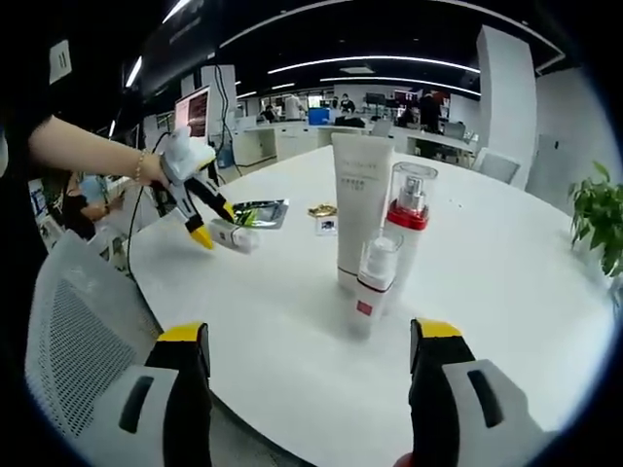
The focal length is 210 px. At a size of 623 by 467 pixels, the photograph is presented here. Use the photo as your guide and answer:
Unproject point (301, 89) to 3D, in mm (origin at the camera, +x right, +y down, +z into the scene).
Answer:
(-210, -4085, 4793)

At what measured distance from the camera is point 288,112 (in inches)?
158.85

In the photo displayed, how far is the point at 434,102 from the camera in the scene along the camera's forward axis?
2863 millimetres

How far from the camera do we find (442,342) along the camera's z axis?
0.233ft

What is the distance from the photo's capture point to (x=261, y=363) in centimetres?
18.1

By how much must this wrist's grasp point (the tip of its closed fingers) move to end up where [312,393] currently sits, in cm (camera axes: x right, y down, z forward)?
(-0.7, 9.5, 2.4)

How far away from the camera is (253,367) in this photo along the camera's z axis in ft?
0.580

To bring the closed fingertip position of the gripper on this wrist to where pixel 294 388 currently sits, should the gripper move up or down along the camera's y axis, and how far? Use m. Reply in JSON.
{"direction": "down", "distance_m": 0.093}

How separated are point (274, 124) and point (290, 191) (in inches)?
134.94

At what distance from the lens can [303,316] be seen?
232 mm

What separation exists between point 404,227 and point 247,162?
395.8 centimetres

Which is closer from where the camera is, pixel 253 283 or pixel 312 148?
pixel 253 283

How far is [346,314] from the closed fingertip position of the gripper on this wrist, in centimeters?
11.5

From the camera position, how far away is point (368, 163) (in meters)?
0.172

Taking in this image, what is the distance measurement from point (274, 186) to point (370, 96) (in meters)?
5.343

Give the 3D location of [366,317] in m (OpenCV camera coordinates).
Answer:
(0.055, 0.080, 0.181)

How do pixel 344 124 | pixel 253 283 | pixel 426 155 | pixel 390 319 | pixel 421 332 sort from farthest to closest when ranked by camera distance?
pixel 426 155 → pixel 344 124 → pixel 253 283 → pixel 390 319 → pixel 421 332

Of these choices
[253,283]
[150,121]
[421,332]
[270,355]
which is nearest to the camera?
[421,332]

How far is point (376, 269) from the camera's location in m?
0.151

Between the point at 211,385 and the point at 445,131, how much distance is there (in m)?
4.178

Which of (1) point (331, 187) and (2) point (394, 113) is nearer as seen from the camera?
(1) point (331, 187)

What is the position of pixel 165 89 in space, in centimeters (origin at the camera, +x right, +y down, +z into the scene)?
(-57.5, -58.1, 52.0)

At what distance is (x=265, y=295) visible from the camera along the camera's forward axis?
26.2 centimetres

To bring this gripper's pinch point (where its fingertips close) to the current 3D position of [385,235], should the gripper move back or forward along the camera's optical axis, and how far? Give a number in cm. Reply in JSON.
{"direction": "forward", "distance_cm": 2.4}

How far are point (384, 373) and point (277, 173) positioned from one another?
679mm

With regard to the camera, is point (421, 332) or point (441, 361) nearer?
point (441, 361)

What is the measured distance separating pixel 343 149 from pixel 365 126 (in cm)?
261.0
